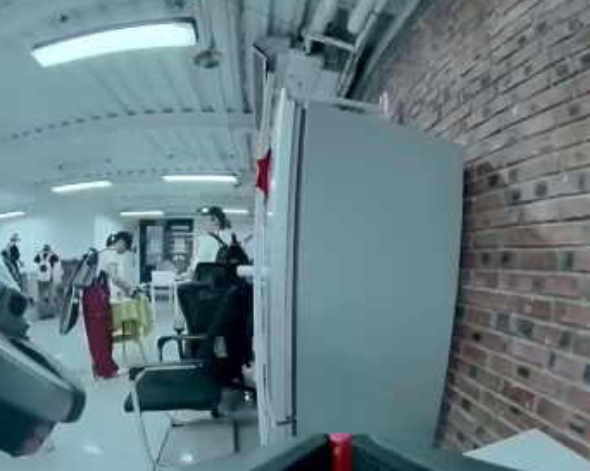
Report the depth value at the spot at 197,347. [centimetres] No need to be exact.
Roughly 151 cm from the viewpoint.
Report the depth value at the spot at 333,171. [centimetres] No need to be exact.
Roughly 64 cm from the viewpoint.
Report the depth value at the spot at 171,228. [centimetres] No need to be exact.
Roughly 386 cm from the viewpoint.
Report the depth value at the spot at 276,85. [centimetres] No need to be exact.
Roughly 223 cm from the viewpoint.
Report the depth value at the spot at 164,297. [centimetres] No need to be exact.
Roughly 389 cm from the viewpoint.
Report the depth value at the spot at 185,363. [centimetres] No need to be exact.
Roughly 115 cm from the viewpoint.
